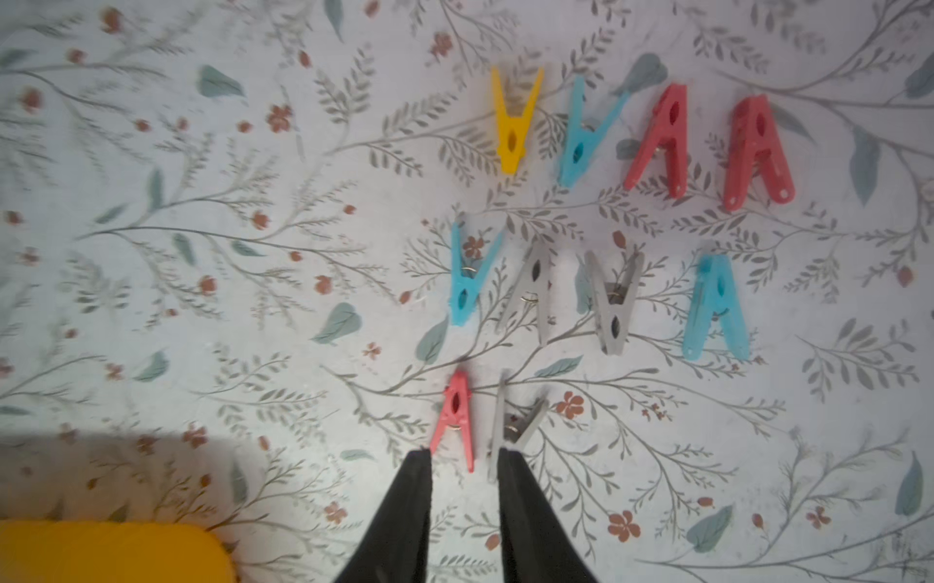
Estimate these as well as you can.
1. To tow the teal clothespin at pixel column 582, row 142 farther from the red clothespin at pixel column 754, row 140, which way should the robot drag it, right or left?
Left.
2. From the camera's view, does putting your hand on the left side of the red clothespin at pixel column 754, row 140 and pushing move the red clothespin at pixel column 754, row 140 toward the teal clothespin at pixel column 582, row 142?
No.
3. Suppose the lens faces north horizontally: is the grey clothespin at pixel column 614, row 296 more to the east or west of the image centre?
East.
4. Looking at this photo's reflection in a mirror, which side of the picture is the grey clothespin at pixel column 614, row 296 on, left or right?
Left.
